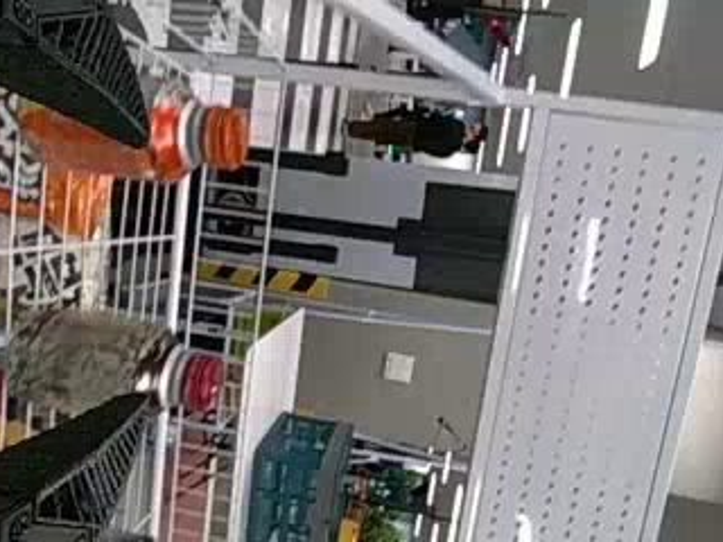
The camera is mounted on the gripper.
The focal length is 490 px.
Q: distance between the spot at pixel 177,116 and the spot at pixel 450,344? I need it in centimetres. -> Approximately 198.9 centimetres.
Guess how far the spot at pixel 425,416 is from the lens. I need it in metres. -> Approximately 2.215 metres.
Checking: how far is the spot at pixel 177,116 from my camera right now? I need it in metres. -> Approximately 0.282 metres.
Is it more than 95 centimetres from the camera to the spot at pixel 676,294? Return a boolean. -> False
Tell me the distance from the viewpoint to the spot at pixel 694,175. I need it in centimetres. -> Approximately 45.7 centimetres.
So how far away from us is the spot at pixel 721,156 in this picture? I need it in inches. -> Approximately 17.9 inches.
